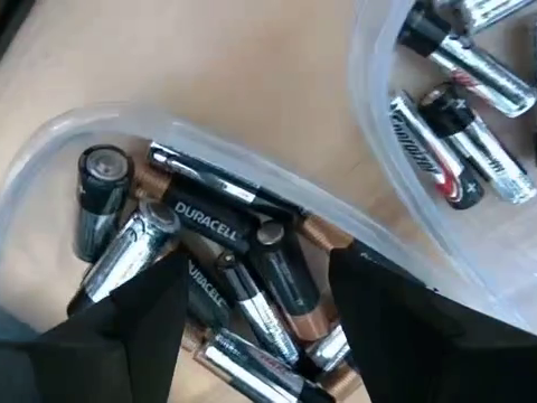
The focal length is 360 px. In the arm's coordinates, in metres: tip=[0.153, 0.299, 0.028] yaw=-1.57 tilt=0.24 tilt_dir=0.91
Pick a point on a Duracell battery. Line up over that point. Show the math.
Duracell battery: pixel (225, 224)
Going straight down, the gripper lands at: (267, 255)
Offset right in the picture ≈ -0.014 m
Offset up in the picture ≈ 0.010 m
Picture right, in the arm's axes = (cos(yaw), sin(yaw)) = (cos(-1.57), sin(-1.57)) = (0.001, -1.000)
Picture up, in the arm's axes = (-sin(yaw), cos(yaw)) = (1.000, 0.001)
Move = offset right * picture right + offset up * picture up = -0.014 * (0.001, -1.000) + 0.010 * (1.000, 0.001) = (0.010, 0.014) m
Target = tip + move = (0.153, 0.299) + (0.010, 0.014) = (0.163, 0.313) m
Distance to move = sqrt(0.010^2 + 0.014^2) = 0.017 m
Lined up already (within 0.02 m)? 0.017 < 0.02, so yes
